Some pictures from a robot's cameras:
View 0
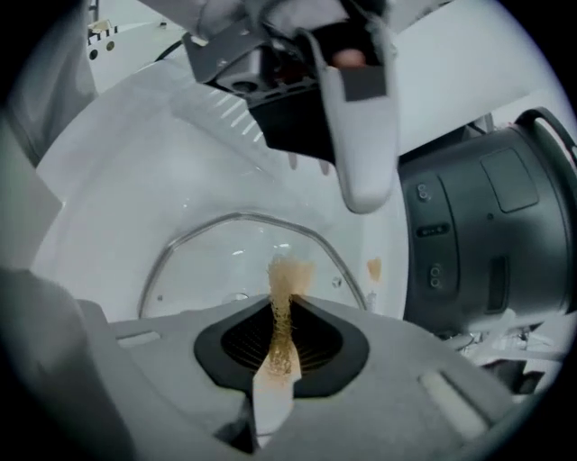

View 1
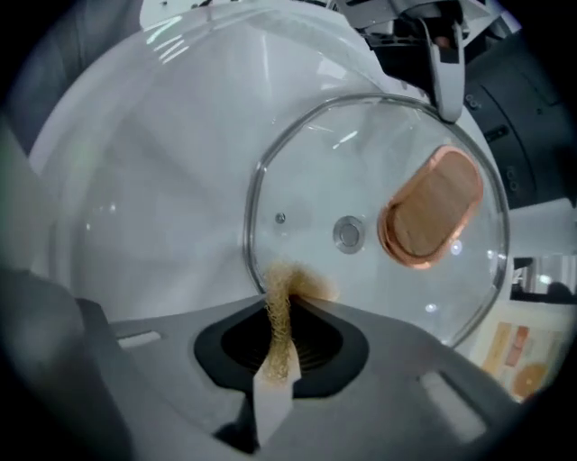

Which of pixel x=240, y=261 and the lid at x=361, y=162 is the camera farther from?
The lid at x=361, y=162
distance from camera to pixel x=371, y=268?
Roughly 19.9 centimeters
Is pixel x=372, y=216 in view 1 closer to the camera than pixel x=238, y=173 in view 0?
No
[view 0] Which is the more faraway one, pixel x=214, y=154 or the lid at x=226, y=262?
The lid at x=226, y=262
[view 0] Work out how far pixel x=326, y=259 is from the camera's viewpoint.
Roughly 20.4 centimeters
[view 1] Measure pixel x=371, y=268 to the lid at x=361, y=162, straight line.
Roughly 18.4 centimeters
